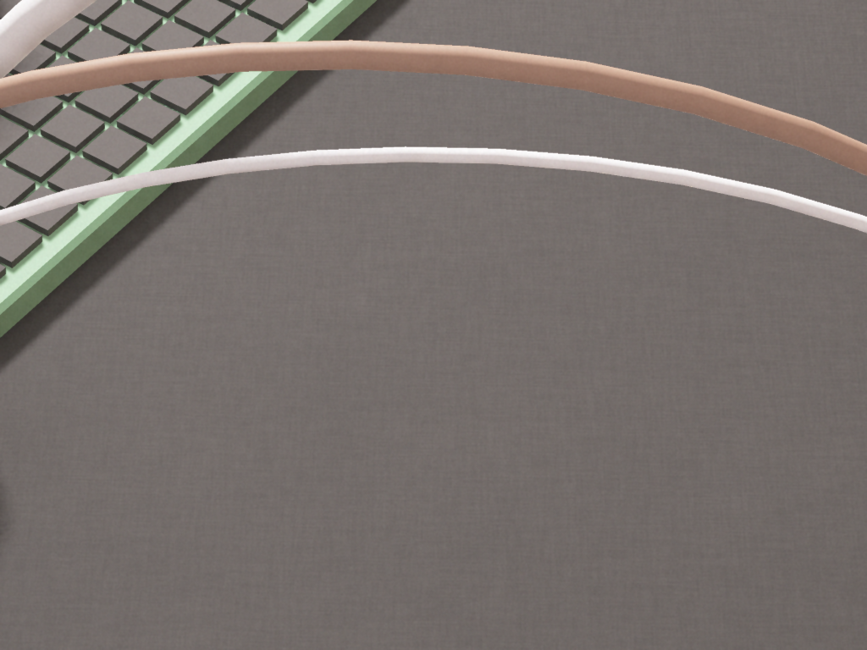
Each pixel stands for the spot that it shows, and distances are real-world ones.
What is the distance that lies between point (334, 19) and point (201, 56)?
0.37 meters

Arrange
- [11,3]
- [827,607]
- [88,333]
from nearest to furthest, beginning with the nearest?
[827,607] < [88,333] < [11,3]

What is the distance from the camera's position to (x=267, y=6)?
1169 millimetres

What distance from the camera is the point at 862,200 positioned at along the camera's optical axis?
1126 millimetres

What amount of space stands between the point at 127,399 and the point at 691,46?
0.27 m

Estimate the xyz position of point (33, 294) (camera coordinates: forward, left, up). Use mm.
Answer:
(1076, 135, 10)

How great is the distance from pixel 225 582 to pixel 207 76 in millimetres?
222

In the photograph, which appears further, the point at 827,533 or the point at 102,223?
the point at 102,223

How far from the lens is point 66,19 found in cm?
91.3

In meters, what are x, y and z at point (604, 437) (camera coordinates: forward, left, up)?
(1.045, -0.056, -0.037)

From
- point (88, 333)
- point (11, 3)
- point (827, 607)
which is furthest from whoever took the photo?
point (11, 3)

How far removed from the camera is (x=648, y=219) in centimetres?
111.7

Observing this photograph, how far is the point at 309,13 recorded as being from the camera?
1172 mm

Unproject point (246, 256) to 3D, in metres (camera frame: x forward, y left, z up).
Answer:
(1.102, 0.065, 0.024)

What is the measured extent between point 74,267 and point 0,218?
0.567 feet

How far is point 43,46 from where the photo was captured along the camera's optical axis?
3.779 ft

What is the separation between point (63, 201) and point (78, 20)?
26.3cm

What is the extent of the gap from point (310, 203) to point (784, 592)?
0.23m

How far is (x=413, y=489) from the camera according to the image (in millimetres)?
1028

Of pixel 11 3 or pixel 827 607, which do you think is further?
pixel 11 3

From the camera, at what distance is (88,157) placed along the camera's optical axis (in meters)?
1.11

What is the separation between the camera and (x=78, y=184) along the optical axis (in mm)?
1101
